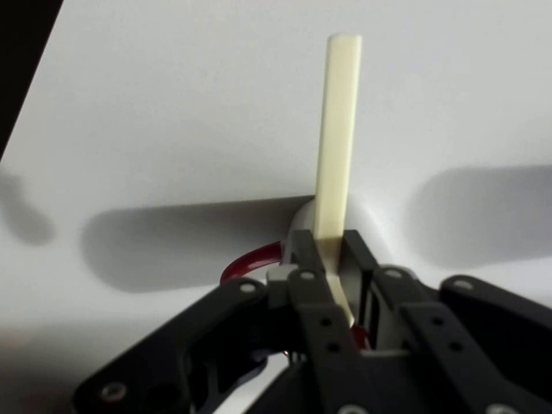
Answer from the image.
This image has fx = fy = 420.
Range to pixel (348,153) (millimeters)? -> 154 mm
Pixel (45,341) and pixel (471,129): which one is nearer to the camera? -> pixel (471,129)
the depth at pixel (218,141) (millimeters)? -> 327 mm
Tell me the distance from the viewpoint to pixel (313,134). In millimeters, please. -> 318 mm
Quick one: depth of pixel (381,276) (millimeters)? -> 131 mm
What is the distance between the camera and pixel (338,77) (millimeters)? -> 145 mm
